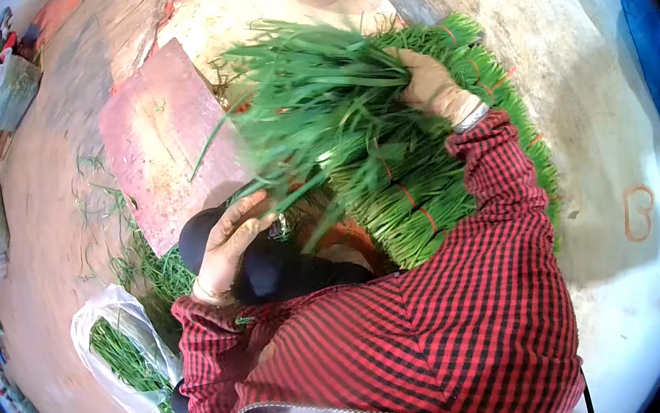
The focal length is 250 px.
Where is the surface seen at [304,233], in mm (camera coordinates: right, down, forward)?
(-84, 90, 812)

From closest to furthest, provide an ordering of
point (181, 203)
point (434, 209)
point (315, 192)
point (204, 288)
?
1. point (204, 288)
2. point (181, 203)
3. point (434, 209)
4. point (315, 192)

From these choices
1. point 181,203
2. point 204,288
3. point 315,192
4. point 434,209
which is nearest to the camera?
point 204,288

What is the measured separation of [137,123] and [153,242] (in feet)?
0.946

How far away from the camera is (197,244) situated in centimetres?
37.1

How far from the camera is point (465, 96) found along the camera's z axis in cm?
26.2

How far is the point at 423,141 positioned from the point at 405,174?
89 mm

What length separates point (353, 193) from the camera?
1.876 ft

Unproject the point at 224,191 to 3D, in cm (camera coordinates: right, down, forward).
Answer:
(-21.3, -2.8, 46.9)

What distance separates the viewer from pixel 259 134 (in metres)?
0.307

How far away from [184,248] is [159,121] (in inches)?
12.29

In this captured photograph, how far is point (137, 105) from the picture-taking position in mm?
434

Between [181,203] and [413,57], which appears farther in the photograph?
[181,203]

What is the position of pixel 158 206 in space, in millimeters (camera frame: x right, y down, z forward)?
(-377, 3, 454)

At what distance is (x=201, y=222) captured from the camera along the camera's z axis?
373 mm

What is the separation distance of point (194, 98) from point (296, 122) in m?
0.323

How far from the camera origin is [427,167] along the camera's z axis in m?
0.557

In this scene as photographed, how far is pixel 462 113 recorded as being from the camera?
0.868ft

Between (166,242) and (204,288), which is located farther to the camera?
(166,242)

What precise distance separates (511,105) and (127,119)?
1085 millimetres

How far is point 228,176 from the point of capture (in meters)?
0.467

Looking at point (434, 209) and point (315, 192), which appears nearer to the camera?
point (434, 209)

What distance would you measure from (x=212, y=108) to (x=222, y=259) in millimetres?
340
